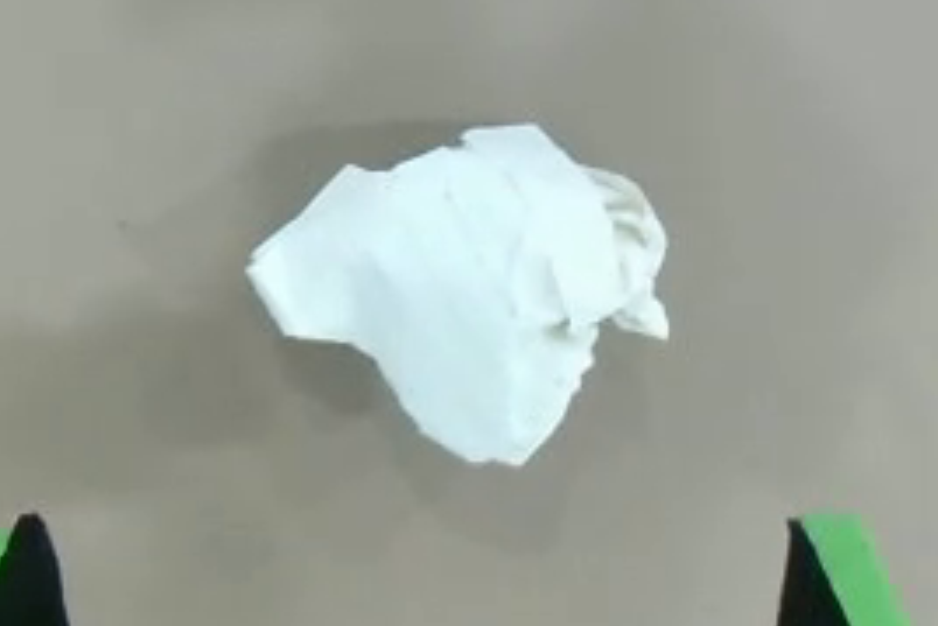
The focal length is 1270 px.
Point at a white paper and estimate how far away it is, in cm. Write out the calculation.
Location: (467, 267)
Opposite edges: (379, 171), (577, 388)
Size in pixels = sqrt((577 - 379)**2 + (388 - 171)**2) = 294 px
True size ~ 4.4 cm
Depth = focal length * true size / size in pixels = 1270 * 4.4 / 294 = 19.0 cm
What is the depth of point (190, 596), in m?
0.220
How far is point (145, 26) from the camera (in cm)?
20.4
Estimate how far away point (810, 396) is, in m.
0.222
